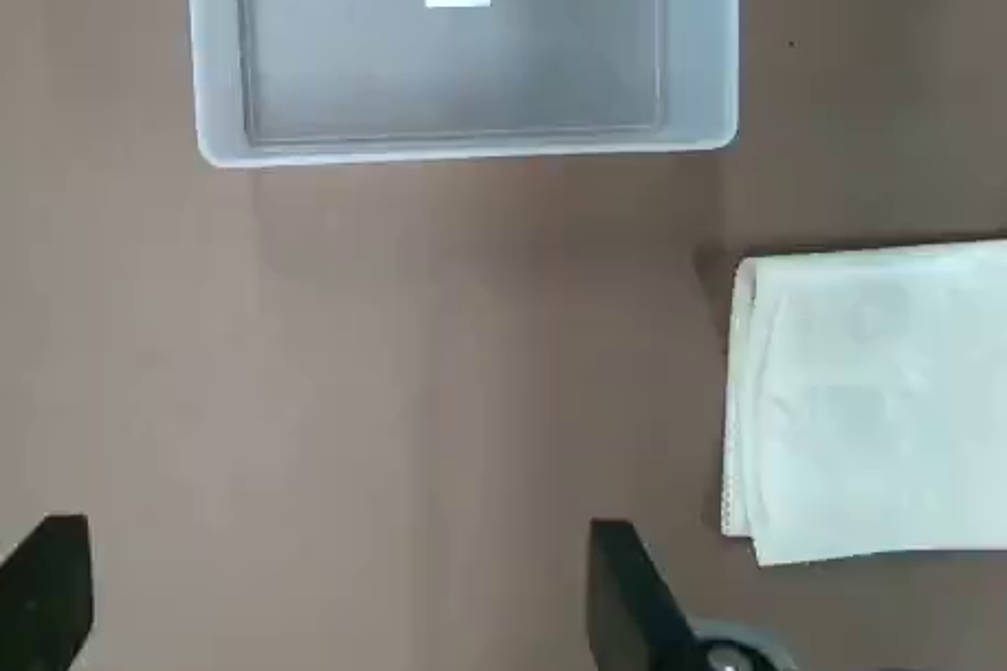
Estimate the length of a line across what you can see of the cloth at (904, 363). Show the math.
Real size ≈ 22.5 cm
Edges: (898, 250), (915, 548)
Size in the image = √((915 − 898)² + (548 − 250)²) = 298 px
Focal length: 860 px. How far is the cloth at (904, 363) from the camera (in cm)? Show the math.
Depth = focal length × real size / size in the image = 860 × 22.5 / 298 = 64.9 cm
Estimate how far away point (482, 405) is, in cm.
63.0
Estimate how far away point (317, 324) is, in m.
0.623
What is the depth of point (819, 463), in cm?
62.0
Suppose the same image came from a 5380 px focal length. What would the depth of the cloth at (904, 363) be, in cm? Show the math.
Depth = focal length × real size / size in the image = 5380 × 22.5 / 298 = 406.2 cm
